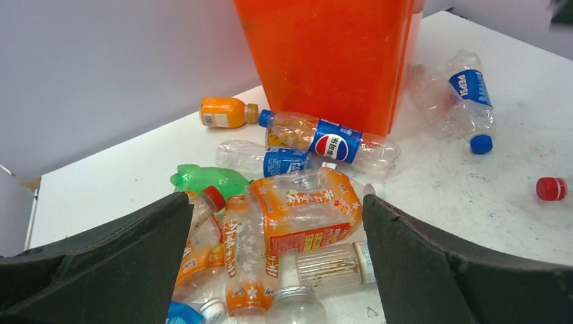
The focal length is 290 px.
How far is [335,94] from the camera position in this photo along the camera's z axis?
0.470m

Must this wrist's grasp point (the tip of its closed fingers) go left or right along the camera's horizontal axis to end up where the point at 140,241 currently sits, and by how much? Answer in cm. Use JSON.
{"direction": "left", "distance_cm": 4.3}

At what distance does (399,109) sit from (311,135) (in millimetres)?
224

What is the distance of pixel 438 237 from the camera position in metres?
0.089

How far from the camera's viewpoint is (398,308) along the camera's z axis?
0.333ft

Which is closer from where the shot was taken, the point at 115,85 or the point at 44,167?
the point at 115,85

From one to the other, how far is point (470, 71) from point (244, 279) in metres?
0.536

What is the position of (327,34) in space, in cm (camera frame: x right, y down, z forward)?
(5.7, -17.6, 39.2)

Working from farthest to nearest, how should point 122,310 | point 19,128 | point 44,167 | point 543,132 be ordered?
point 44,167, point 19,128, point 543,132, point 122,310

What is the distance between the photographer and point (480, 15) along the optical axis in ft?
2.523

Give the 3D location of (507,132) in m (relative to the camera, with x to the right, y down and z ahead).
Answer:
(0.386, -0.057, 0.501)

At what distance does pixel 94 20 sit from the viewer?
0.513 m

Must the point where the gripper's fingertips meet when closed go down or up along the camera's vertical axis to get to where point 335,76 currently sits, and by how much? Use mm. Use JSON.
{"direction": "up", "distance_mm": 152}

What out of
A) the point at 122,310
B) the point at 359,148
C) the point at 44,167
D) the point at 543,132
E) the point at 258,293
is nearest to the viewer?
the point at 122,310

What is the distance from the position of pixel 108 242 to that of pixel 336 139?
0.403 m

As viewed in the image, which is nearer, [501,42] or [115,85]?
[115,85]

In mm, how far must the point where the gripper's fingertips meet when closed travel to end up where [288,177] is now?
270

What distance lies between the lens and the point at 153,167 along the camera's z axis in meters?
0.600

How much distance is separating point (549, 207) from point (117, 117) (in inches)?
31.29

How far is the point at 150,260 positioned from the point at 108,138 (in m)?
0.668

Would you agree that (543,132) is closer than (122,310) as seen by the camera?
No

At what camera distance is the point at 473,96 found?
51.0 centimetres

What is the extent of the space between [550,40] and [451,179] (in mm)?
479

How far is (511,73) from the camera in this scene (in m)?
0.595

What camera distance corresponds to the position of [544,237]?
38.2 centimetres

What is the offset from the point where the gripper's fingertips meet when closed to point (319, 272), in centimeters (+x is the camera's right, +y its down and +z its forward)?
(4.8, 11.4, 21.0)

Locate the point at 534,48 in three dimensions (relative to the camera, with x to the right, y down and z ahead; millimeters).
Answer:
(544, -255, 630)
